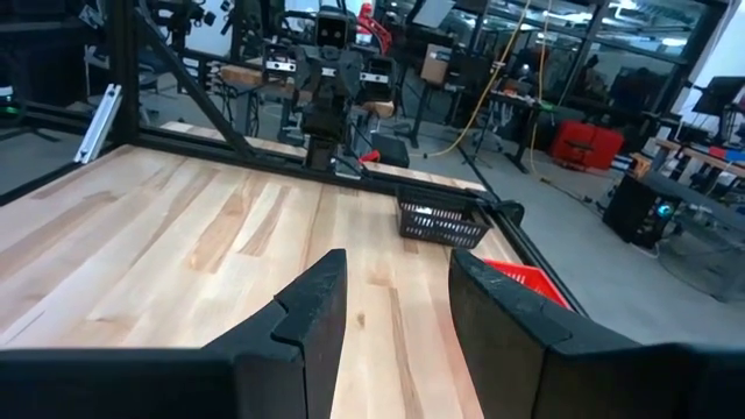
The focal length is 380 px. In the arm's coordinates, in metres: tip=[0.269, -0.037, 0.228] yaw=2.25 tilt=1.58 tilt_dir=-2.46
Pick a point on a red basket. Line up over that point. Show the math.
Red basket: at (529, 275)
Going straight down, the gripper lands: below the picture
Gap right in the picture ≈ 0.239 m
Gap up in the picture ≈ 0.339 m
Picture right, in the arm's axes = (cos(yaw), sin(yaw)) = (cos(2.25), sin(2.25)) = (-0.628, 0.778)
Picture up, in the arm's axes = (-sin(yaw), cos(yaw)) = (-0.778, -0.628)
Move = gap right × picture right + gap up × picture up = 0.239 × (-0.628, 0.778) + 0.339 × (-0.778, -0.628) = (-0.414, -0.027) m
New position = tip + move = (0.269, -0.037) + (-0.414, -0.027) = (-0.145, -0.064) m
Distance to move = √((-0.414)² + (-0.027)²) = 0.415 m
Already lined up (within 0.02 m)? 0.415 ≥ 0.02, so no
